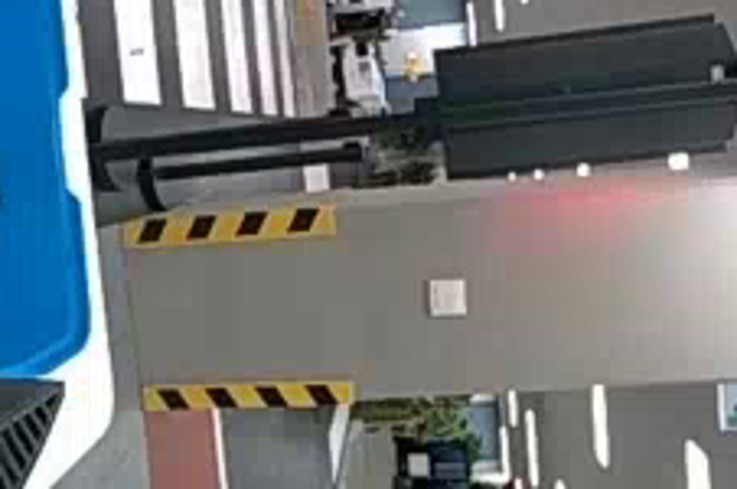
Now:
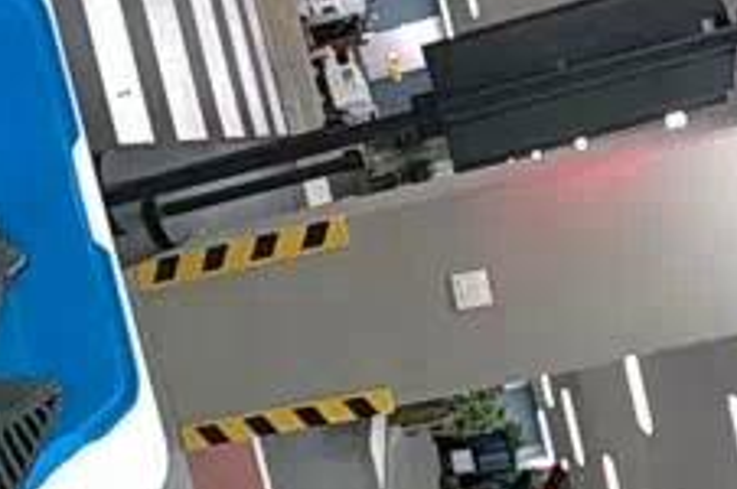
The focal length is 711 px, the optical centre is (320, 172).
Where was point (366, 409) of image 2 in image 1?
[327, 397]
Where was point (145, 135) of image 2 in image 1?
[151, 96]
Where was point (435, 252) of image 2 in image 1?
[419, 255]
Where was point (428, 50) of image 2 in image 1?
[440, 56]
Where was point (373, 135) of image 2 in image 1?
[377, 130]
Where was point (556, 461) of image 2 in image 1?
[510, 479]
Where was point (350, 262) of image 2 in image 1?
[333, 251]
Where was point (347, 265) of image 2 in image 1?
[330, 254]
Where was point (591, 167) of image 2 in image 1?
[589, 196]
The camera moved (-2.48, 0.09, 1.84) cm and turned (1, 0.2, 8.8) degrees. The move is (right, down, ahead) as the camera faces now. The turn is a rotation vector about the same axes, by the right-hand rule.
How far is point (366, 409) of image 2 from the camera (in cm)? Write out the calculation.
In image 1: (327, 397)
Lens distortion: small
Without the rotation = (327, 397) rotated by (-1, -0.2, -8.8) degrees = (360, 407)
Parallax in x = 360 - 366 = -6 px, too small to triangulate
Estimated depth ≈ 255.0 cm
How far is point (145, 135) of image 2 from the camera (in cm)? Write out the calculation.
In image 1: (151, 96)
Lens distortion: small
Without the rotation = (151, 96) rotated by (-1, -0.2, -8.8) degrees = (140, 135)
Parallax in x = 140 - 145 = -5 px, too small to triangulate
Estimated depth ≈ 305.1 cm
